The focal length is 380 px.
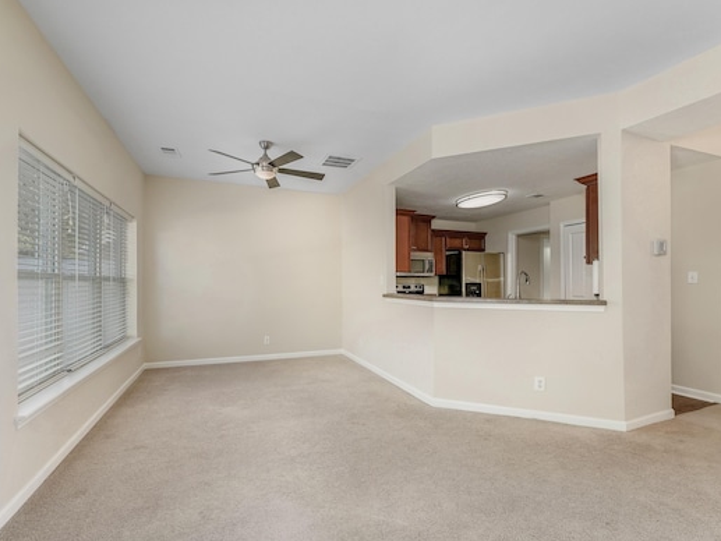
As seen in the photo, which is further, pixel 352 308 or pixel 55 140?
pixel 352 308

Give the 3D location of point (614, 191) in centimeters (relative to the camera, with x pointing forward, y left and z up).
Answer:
(304, -209, 65)

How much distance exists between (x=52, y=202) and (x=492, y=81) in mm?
3330

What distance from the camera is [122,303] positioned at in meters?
4.60

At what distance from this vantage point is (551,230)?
228 inches

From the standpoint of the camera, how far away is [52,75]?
256 centimetres

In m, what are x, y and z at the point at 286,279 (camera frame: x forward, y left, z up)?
(6.07, 1.18, -0.15)

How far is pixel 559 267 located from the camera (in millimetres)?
5617

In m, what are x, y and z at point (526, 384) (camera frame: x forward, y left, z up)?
(3.34, -1.50, -1.02)

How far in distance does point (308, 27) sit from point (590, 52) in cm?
186

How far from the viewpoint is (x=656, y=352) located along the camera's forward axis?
10.4ft

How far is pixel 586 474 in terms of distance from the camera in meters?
2.31

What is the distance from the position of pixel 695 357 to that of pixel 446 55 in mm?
3995

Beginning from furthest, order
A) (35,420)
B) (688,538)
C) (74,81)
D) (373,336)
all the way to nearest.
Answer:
(373,336) → (74,81) → (35,420) → (688,538)

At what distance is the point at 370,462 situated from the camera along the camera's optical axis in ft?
8.34

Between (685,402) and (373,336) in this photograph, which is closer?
(685,402)

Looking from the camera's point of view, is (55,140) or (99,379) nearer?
(55,140)

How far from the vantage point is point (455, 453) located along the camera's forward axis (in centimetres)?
263

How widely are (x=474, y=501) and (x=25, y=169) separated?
3.30 m

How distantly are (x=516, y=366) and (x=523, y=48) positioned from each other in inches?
99.5

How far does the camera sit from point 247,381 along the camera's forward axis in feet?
15.3

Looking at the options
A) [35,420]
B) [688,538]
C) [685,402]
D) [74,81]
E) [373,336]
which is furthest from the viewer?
[373,336]

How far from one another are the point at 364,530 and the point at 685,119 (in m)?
3.56
